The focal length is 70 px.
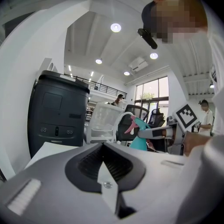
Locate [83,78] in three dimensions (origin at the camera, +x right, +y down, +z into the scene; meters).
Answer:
(-2.709, -3.337, 5.556)

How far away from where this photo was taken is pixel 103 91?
254.87 inches

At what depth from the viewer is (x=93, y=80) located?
5.986 metres

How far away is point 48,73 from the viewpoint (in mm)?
310

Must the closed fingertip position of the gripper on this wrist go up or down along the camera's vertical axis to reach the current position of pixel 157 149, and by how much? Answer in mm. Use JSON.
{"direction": "down", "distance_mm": 86}

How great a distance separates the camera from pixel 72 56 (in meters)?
3.870

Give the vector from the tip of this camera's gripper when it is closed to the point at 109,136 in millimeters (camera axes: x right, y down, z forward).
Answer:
(-23, 331, 871)

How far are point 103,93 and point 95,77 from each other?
1.795 metres

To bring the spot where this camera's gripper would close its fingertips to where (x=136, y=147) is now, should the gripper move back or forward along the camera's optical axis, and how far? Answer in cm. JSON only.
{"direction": "forward", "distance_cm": 9.5}

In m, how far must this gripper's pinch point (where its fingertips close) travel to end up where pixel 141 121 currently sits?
0.170

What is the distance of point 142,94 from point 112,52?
460.0 centimetres

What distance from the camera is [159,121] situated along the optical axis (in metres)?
1.428

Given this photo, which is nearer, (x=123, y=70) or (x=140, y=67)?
(x=140, y=67)

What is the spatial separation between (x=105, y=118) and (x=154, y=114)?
58.78 inches

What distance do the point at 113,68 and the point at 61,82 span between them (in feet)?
21.935

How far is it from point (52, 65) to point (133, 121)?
233.8 cm

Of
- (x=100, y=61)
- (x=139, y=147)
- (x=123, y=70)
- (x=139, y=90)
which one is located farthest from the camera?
(x=139, y=90)

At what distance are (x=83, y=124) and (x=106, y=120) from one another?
0.339 meters

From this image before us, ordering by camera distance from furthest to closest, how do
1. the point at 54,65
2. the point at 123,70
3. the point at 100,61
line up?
1. the point at 123,70
2. the point at 100,61
3. the point at 54,65

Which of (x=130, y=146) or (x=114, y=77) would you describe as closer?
(x=130, y=146)

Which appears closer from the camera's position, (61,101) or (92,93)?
(61,101)

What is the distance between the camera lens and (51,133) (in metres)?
0.400

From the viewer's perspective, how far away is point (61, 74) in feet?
1.227

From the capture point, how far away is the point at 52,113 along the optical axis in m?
0.403

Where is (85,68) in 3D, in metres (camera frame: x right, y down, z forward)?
(-2.196, -3.931, 4.853)

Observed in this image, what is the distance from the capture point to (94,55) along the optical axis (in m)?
4.338

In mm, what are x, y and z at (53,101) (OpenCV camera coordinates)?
(-462, -88, 404)
